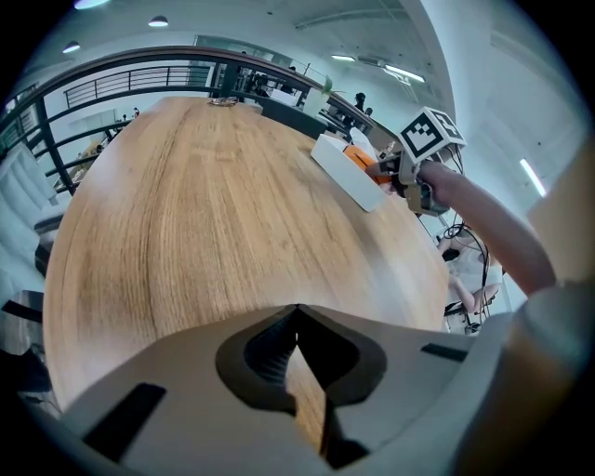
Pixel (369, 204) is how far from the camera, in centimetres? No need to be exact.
28 centimetres
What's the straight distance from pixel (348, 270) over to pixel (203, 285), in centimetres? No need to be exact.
16 centimetres
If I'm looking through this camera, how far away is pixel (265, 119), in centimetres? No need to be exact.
39 centimetres
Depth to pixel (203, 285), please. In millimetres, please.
97 millimetres
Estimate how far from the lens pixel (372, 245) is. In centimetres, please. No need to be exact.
23 centimetres
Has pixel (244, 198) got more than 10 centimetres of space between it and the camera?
Yes
